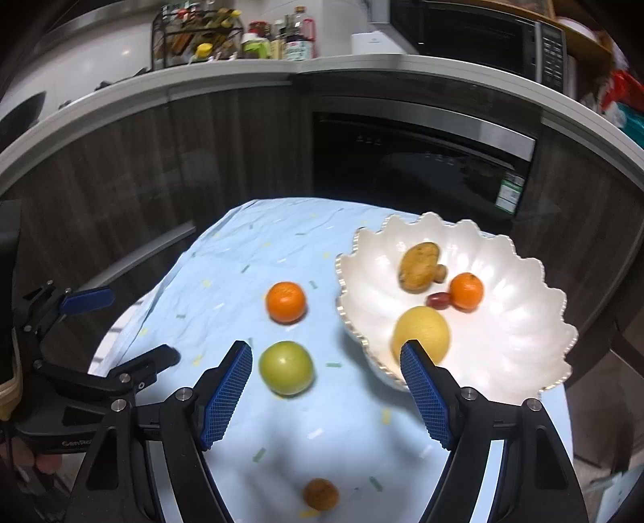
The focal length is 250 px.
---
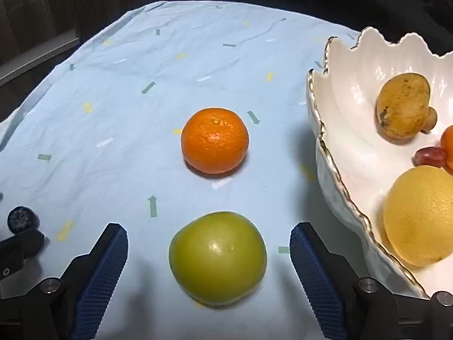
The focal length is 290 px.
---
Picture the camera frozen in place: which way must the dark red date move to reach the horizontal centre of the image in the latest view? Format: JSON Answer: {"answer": "left"}
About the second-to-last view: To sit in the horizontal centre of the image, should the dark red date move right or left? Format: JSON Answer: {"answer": "left"}
